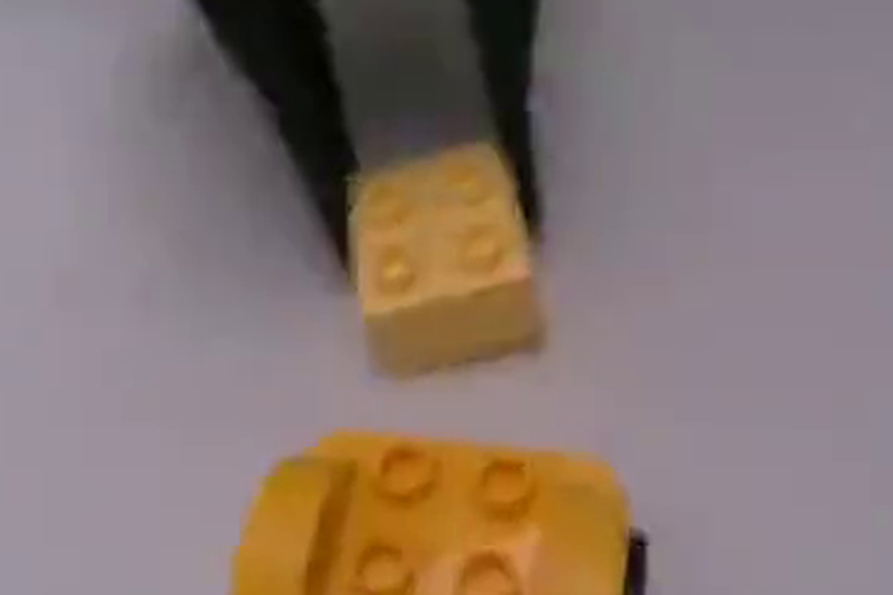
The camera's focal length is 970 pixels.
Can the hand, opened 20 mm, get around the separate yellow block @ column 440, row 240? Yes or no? No.
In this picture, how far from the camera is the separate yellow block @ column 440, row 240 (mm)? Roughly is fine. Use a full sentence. From where the picture was taken, the separate yellow block @ column 440, row 240 is about 183 mm away.
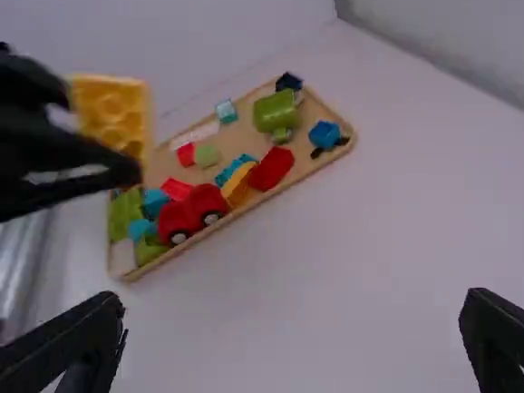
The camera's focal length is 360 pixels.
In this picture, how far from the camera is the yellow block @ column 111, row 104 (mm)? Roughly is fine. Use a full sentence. From where the picture was taken, the yellow block @ column 111, row 104 is about 180 mm away.
